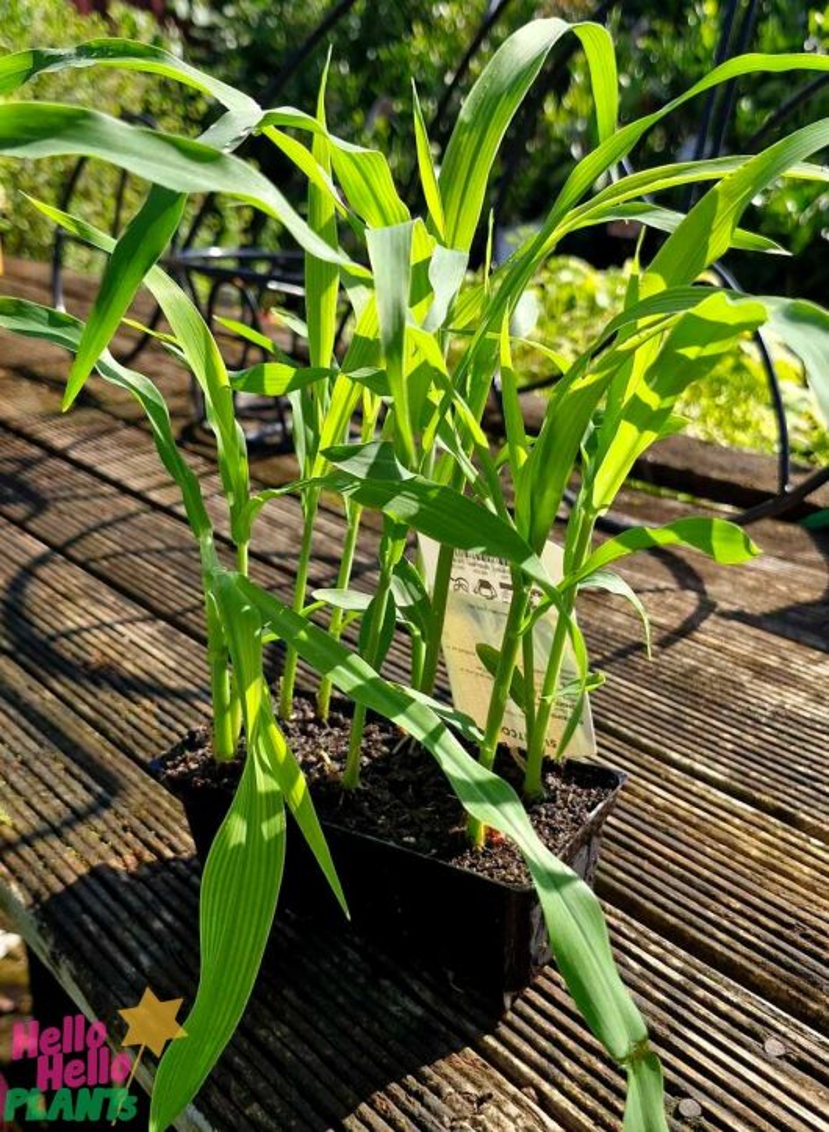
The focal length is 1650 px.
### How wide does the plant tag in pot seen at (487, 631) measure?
41 millimetres

